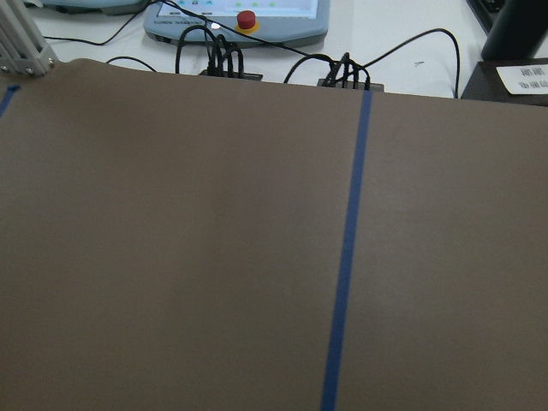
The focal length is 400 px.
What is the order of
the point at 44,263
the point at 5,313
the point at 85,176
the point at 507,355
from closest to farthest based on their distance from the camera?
the point at 507,355
the point at 5,313
the point at 44,263
the point at 85,176

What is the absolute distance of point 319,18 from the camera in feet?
2.011

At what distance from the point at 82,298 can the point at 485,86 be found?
495 mm

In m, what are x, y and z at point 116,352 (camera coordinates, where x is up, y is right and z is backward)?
(-0.114, -0.122, -0.304)

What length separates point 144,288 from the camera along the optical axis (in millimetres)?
329

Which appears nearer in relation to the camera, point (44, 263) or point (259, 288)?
point (259, 288)

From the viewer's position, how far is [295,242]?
34.4 cm

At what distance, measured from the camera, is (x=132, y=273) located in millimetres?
337

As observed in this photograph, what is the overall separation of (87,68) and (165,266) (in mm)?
287

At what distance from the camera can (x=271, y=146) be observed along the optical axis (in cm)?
40.0

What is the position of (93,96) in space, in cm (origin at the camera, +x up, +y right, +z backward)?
(12.3, -20.6, -45.0)

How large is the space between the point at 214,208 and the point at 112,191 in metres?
0.103

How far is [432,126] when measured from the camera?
40.3 cm

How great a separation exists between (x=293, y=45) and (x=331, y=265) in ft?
1.347

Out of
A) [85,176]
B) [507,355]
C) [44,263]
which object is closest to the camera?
[507,355]

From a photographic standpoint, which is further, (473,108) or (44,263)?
(473,108)

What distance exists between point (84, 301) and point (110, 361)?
0.057 meters

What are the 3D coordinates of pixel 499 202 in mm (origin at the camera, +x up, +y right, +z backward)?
(1, 201, -354)

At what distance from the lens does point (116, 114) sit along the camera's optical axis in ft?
1.425

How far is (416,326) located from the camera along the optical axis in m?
0.303

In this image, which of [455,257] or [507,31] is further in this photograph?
[507,31]

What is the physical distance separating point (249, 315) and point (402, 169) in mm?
197

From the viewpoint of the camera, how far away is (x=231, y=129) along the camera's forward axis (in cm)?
41.4
